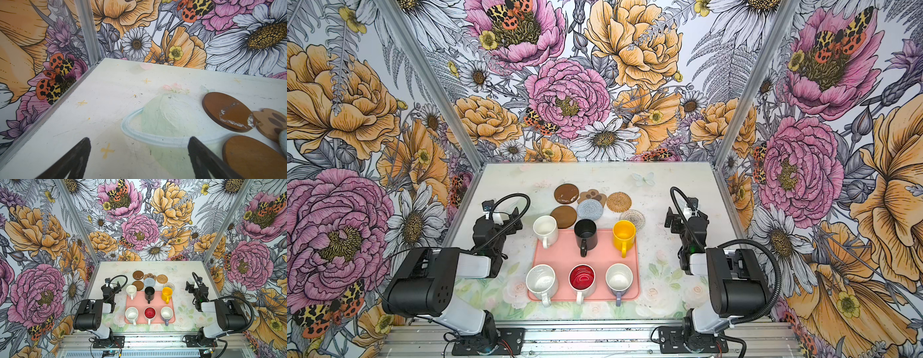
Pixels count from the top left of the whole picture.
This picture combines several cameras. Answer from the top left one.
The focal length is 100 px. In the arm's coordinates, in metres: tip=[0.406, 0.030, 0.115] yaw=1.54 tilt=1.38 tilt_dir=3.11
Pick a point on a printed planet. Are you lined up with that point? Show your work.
Printed planet: pixel (167, 119)
Going straight down, the gripper lands at: (136, 176)
Gap right in the image ≈ 0.069 m
Gap up in the image ≈ 0.094 m
Image right, in the arm's axes = (cos(yaw), sin(yaw)) = (cos(1.54), sin(1.54)) = (0.031, 1.000)
Image up, in the arm's axes = (-sin(yaw), cos(yaw)) = (-1.000, 0.031)
Move = gap right × image right + gap up × image up = 0.069 × (0.031, 1.000) + 0.094 × (-1.000, 0.031) = (-0.092, 0.072) m
Goal = tip + move = (0.406, 0.030) + (-0.092, 0.072) = (0.314, 0.102) m
Length of the move = √((-0.092)² + 0.072²) = 0.117 m
Lined up (within 0.02 m)? 0.117 ≥ 0.02, so no
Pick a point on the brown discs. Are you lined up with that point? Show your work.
Brown discs: pixel (228, 111)
Going straight down, the gripper lands at: (136, 176)
Gap right in the image ≈ 0.220 m
Gap up in the image ≈ 0.112 m
Image right, in the arm's axes = (cos(yaw), sin(yaw)) = (cos(1.54), sin(1.54)) = (0.031, 1.000)
Image up, in the arm's axes = (-sin(yaw), cos(yaw)) = (-1.000, 0.031)
Move = gap right × image right + gap up × image up = 0.220 × (0.031, 1.000) + 0.112 × (-1.000, 0.031) = (-0.105, 0.223) m
Goal = tip + move = (0.406, 0.030) + (-0.105, 0.223) = (0.301, 0.253) m
Length of the move = √((-0.105)² + 0.223²) = 0.246 m
Lined up (within 0.02 m)? 0.246 ≥ 0.02, so no
